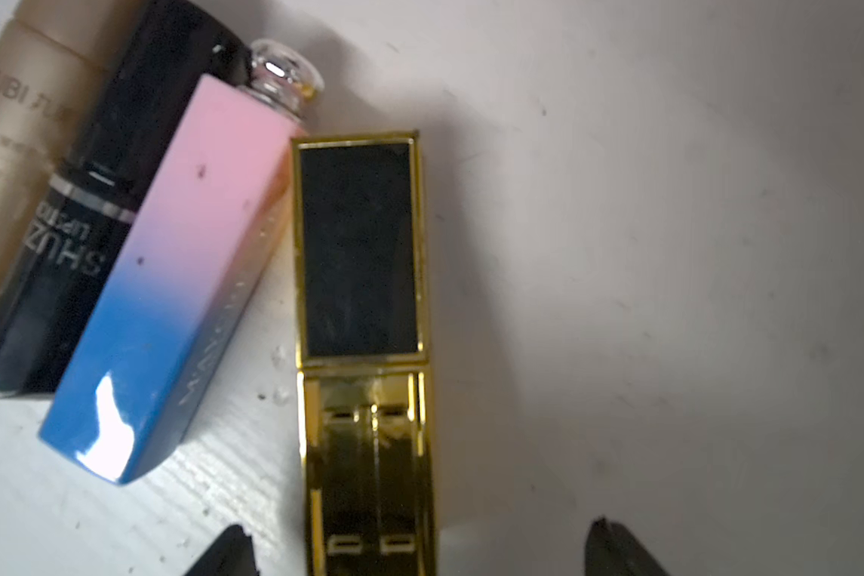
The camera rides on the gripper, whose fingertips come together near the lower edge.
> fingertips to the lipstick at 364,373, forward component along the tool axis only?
0.007 m in the pointing direction.
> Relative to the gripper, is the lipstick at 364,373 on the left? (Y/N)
Y.
